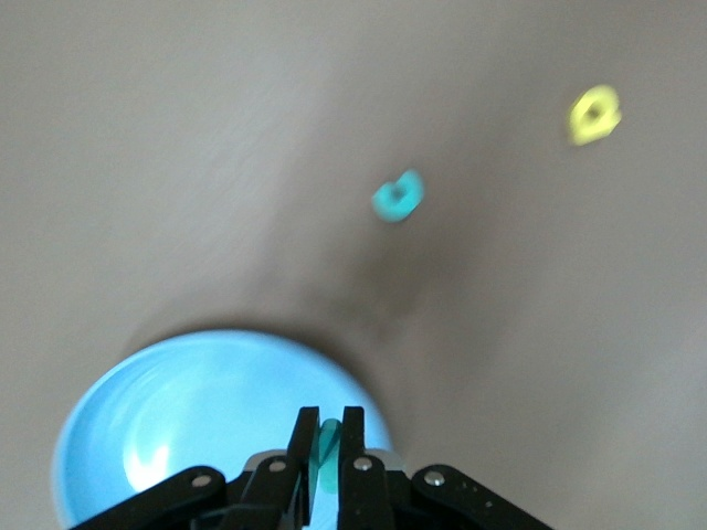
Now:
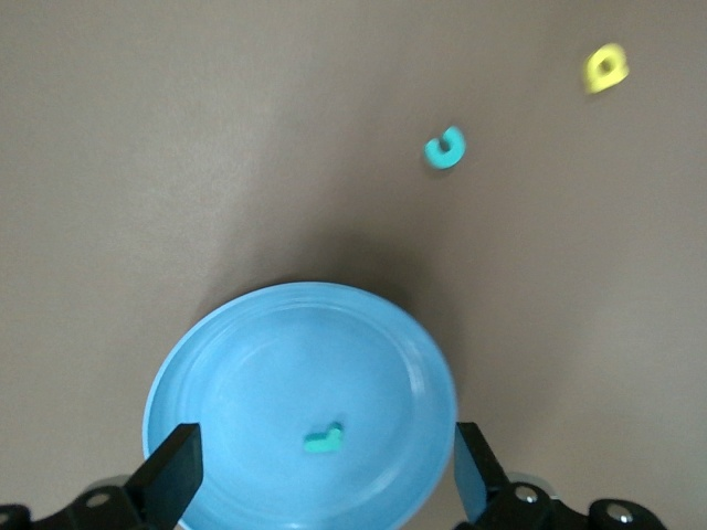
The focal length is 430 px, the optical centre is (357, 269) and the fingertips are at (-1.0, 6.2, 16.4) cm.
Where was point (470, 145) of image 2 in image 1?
[429, 192]
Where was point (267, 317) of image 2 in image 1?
[194, 362]
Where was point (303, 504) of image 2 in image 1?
out of view
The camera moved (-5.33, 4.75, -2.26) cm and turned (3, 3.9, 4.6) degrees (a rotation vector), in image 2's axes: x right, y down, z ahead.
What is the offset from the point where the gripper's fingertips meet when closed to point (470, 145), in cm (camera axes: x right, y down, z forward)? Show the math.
In image 1: (429, 192)
Lens distortion: small
Without the rotation = (429, 192) rotated by (-3, -3.9, -4.6) degrees = (393, 211)
Parallax in x = 393 - 470 = -77 px
Pixels from centre = 393 - 357 = 36 px
Depth = (focal length * move right - pixels from centre * move ahead) / parallax = (430 * (-5.33) - 36 * (-2.26)) / (-77) = (-2291.9 - (-81.36)) / (-77) = -2210.54 / (-77) = 28.7 cm
Right of the camera ~ 7.7 cm
Down from the camera ~ -8.4 cm
From the fingertips = (right, down, depth) - fingertips = (7.7, -8.4, 28.7) - (-1.0, 6.2, 16.4) = (8.7, -14.6, 12.3) cm
Is that point where the fingertips would close? no
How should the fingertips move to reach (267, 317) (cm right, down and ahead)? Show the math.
In image 1: (194, 362)
Lens distortion: small
Without the rotation = (194, 362) rotated by (-3, -3.9, -4.6) degrees = (166, 403)
Parallax in x = 166 - 267 = -101 px
Pixels from centre = 166 - 357 = -191 px
Depth = (focal length * move right - pixels from centre * move ahead) / parallax = (430 * (-5.33) - (-191) * (-2.26)) / (-101) = (-2291.9 - 431.66) / (-101) = -2723.56 / (-101) = 27.0 cm
Right of the camera = (x - centre x) * depth / focal length = (267 - 357) * 27.0 / 430 = -5.7 cm
Down from the camera = (y - centre y) * depth / focal length = (317 - 269) * 27.0 / 430 = 3.0 cm
From the fingertips = (right, down, depth) - fingertips = (-5.7, 3.0, 27.0) - (-1.0, 6.2, 16.4) = (-4.7, -3.2, 10.6) cm
Is that point where the fingertips would close? no
